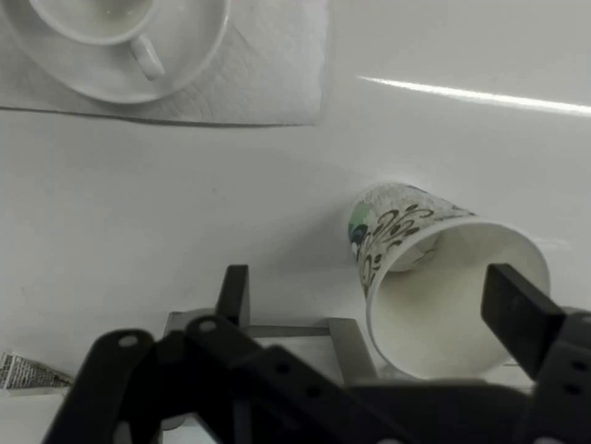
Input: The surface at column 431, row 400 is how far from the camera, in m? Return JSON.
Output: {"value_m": 0.092}
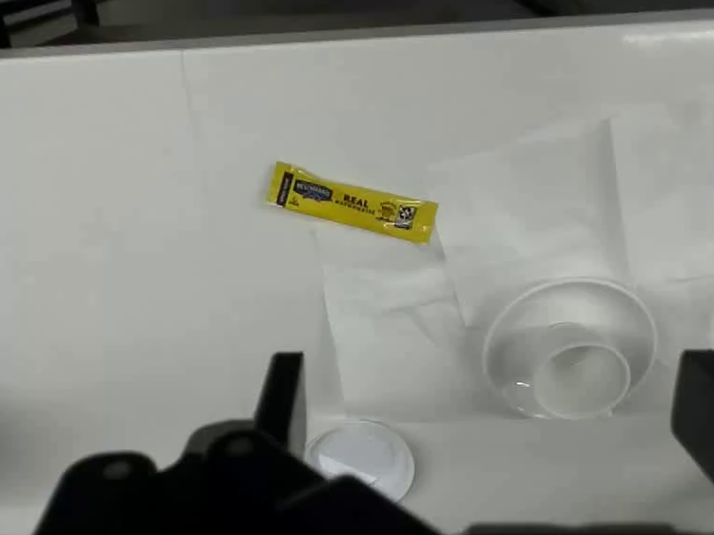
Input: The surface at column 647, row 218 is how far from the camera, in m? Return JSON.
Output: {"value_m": 0.448}
